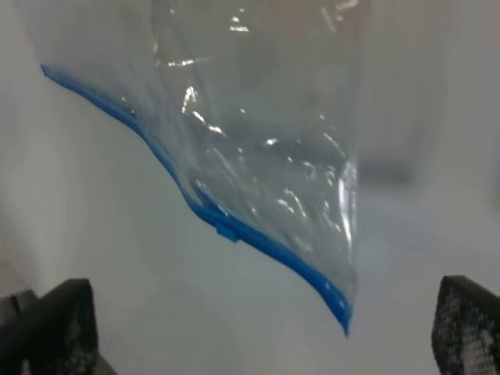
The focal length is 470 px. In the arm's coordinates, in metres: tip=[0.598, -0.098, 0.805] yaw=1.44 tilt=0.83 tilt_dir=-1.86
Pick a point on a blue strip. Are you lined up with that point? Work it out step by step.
Blue strip: at (329, 292)
Where the gripper would land if it went straight down: (402, 235)
Offset right in the picture ≈ -0.031 m
Offset up in the picture ≈ -0.036 m
Picture right, in the arm's axes = (cos(yaw), sin(yaw)) = (cos(1.44), sin(1.44)) = (0.130, 0.991)
Picture up, in the arm's axes = (-sin(yaw), cos(yaw)) = (-0.991, 0.130)
Move = offset right × picture right + offset up × picture up = -0.031 × (0.130, 0.991) + (-0.036) × (-0.991, 0.130) = (0.032, -0.035) m
Target = tip + move = (0.598, -0.098) + (0.032, -0.035) = (0.630, -0.133) m
Distance to move = √(0.032² + (-0.035)²) = 0.047 m
Lined up (within 0.02 m)? 0.047 ≥ 0.02, so no
